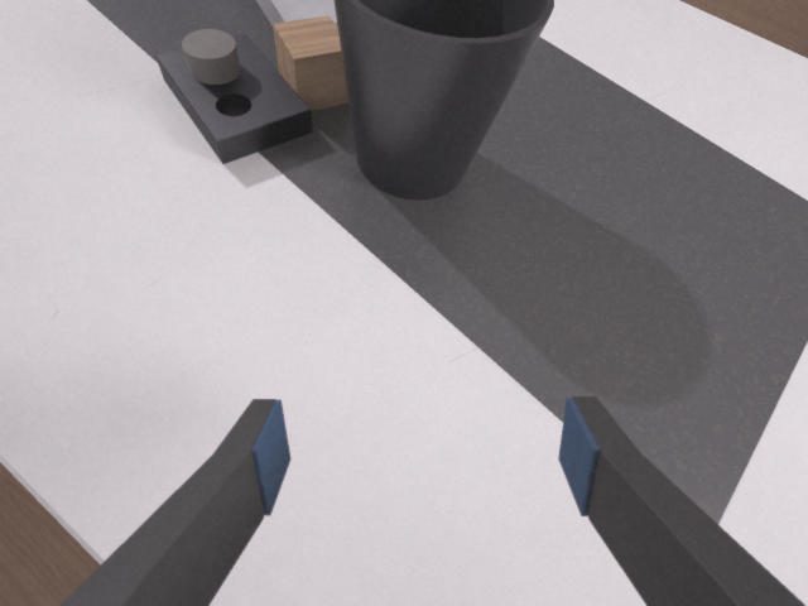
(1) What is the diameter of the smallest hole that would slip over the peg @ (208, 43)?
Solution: 27 millimetres
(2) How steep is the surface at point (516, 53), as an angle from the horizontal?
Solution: 81 deg
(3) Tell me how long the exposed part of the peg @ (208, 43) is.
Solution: 15 millimetres
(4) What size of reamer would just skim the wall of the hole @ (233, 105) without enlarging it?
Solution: 18 millimetres
